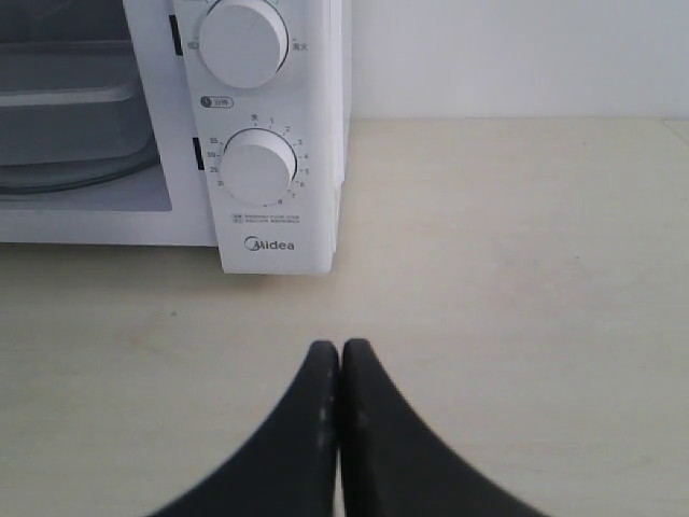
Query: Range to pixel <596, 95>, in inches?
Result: 25.2
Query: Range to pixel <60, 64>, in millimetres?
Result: 479
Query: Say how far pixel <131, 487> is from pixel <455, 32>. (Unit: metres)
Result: 0.540
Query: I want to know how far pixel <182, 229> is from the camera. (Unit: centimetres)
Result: 41.5
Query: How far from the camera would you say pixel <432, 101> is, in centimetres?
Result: 65.5
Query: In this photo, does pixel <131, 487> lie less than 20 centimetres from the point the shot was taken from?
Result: No
